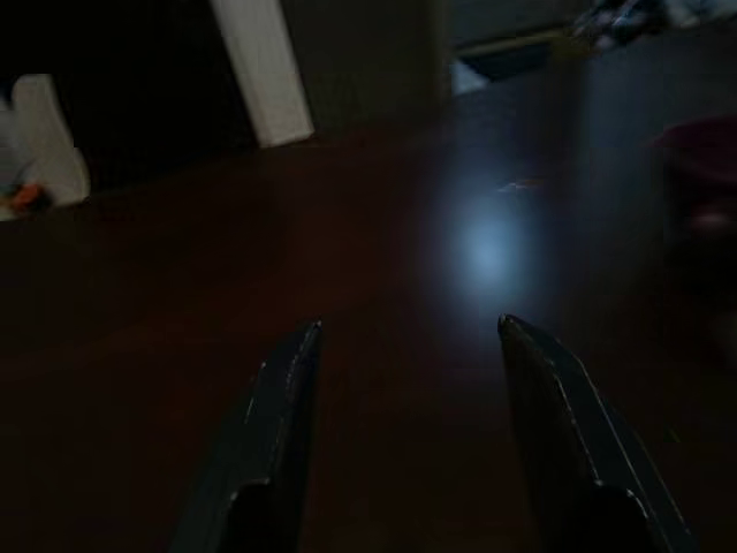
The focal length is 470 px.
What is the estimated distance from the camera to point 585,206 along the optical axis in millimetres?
342

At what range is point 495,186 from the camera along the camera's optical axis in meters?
0.389

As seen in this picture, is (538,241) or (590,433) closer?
(590,433)

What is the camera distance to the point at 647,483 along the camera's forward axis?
0.065 metres

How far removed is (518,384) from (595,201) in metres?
0.292

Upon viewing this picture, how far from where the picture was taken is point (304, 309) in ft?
1.016

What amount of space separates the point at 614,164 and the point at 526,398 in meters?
0.354

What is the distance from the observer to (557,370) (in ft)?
0.267

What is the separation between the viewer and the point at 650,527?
61 millimetres

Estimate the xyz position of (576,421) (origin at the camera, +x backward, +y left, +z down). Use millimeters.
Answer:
(-72, -32, 22)

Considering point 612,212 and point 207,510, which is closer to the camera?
point 207,510

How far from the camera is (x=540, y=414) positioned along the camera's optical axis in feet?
0.274

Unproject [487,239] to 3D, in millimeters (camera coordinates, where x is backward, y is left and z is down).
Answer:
(-333, -82, -26)

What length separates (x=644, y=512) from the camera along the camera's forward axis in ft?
0.204

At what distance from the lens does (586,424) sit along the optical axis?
0.072m

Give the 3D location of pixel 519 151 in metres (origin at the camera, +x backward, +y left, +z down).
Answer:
(-0.429, -0.135, -0.114)

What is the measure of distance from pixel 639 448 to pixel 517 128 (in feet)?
1.473

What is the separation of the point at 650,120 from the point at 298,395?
0.472 m

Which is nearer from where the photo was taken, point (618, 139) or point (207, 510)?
point (207, 510)

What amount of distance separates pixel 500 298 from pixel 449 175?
17.0cm

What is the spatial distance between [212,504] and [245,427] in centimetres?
1.2
